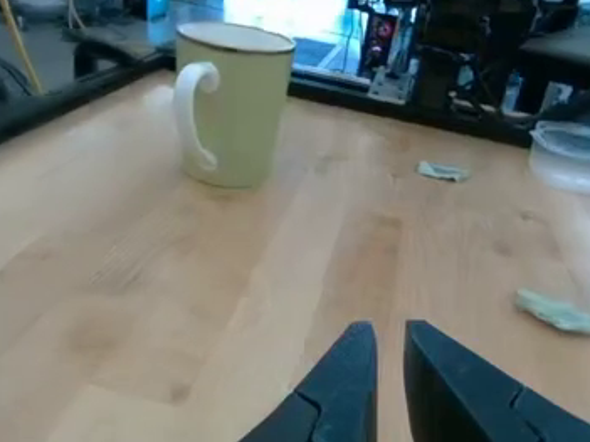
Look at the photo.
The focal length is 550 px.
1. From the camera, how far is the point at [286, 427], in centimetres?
6.4 cm
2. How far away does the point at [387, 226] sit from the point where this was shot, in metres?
0.448 m
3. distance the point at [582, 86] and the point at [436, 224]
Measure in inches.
29.7 in
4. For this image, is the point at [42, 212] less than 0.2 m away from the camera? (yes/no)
no
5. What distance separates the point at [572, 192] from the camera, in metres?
0.569 m
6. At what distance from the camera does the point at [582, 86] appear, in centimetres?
102.0 cm
